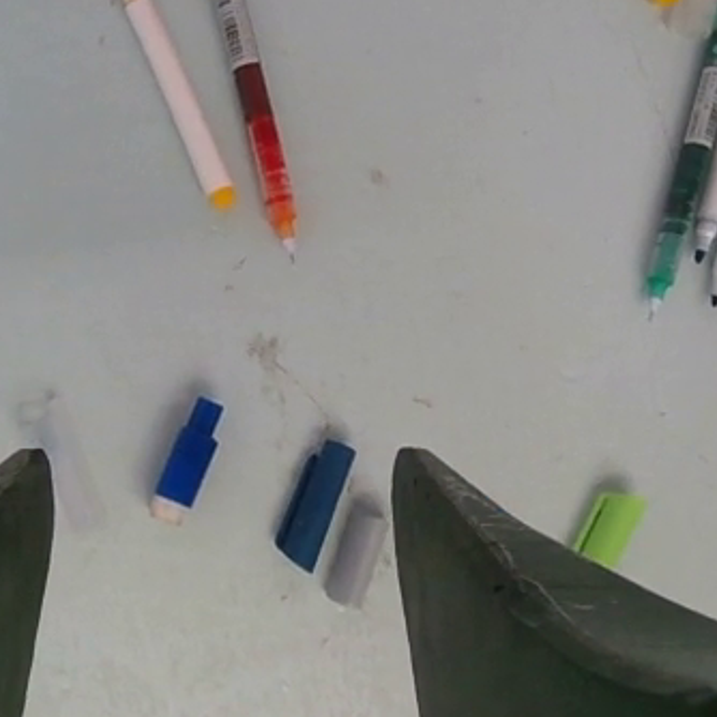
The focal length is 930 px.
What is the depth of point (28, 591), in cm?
13.2
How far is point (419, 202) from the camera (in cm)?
31.5
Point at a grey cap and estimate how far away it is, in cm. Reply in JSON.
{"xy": [355, 550], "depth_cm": 29.8}
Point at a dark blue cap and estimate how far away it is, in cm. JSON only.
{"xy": [314, 503], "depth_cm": 29.3}
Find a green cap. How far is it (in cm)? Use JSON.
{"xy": [610, 527], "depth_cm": 31.2}
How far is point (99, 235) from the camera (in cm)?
29.7
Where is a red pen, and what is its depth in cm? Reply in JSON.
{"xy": [245, 69], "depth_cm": 30.0}
